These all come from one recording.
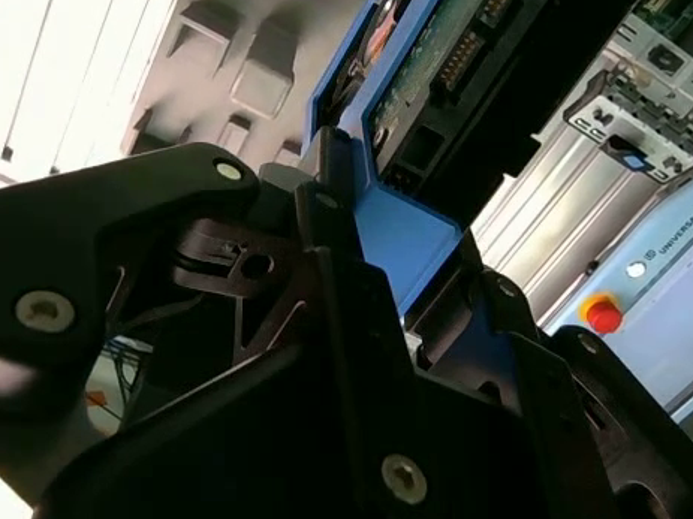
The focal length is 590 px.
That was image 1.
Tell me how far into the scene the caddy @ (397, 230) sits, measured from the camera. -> ~13.2 centimeters
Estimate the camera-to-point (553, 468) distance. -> ~8.1 centimeters
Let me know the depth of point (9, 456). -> ~6.5 centimeters
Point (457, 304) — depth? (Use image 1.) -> ~13.2 centimeters
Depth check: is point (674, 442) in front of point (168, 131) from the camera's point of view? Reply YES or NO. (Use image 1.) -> YES
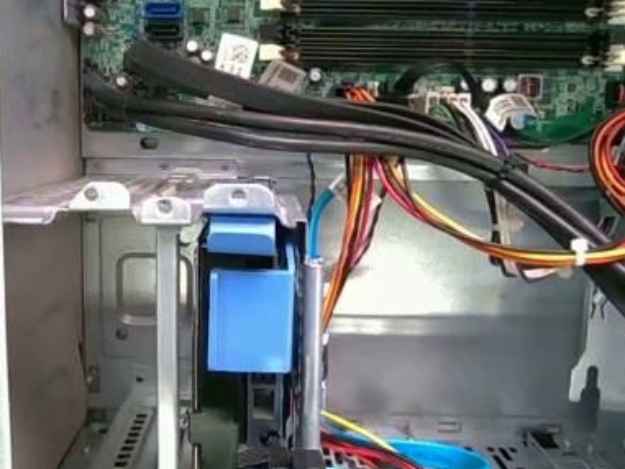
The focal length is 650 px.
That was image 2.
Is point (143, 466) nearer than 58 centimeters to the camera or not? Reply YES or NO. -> YES
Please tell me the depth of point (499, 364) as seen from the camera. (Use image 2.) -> ~33.8 centimeters
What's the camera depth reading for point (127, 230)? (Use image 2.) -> ~31.1 centimeters
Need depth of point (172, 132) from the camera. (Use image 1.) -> ~47.7 centimeters
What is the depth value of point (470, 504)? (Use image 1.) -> ~7.6 centimeters
